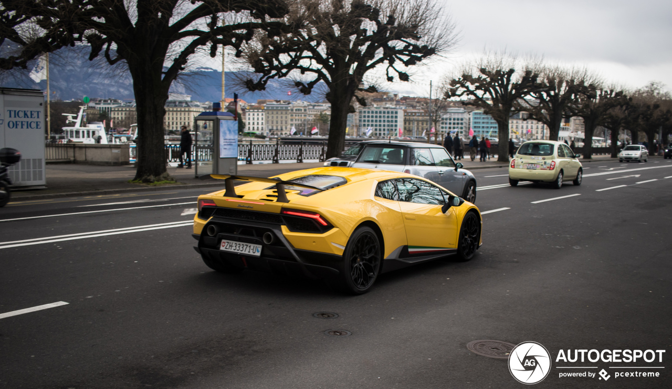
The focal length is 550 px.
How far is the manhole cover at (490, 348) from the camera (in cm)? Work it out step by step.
Opposite edges: (466, 345), (510, 351)
True span ≈ 34.7 cm
Apparent span = sqrt((510 - 466)^2 + (351 - 345)^2) = 44 px
Depth = focal length * true span / apparent span = 550 * 34.7 / 44 = 433.8 cm
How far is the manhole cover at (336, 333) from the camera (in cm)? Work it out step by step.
Opposite edges: (325, 332), (351, 332)
True span ≈ 20.8 cm
Apparent span = 351 - 325 = 26 px
Depth = focal length * true span / apparent span = 550 * 20.8 / 26 = 440.0 cm
